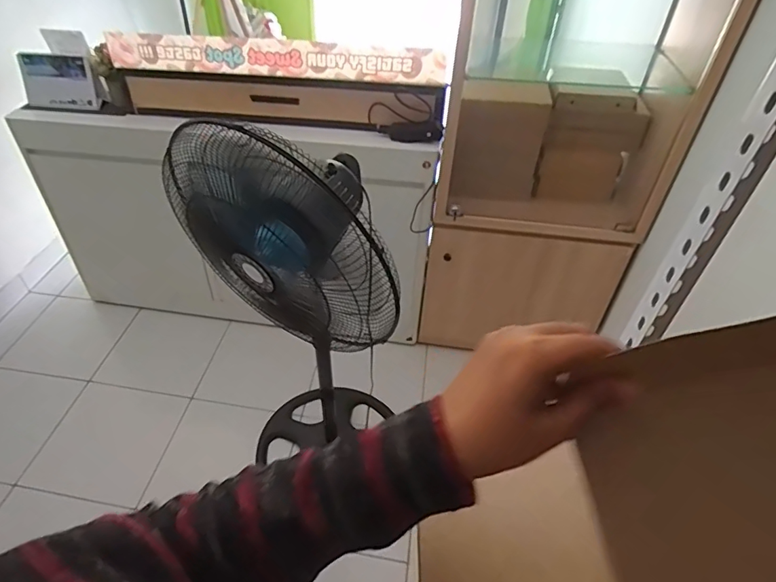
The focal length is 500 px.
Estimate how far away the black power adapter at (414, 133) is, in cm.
143.4
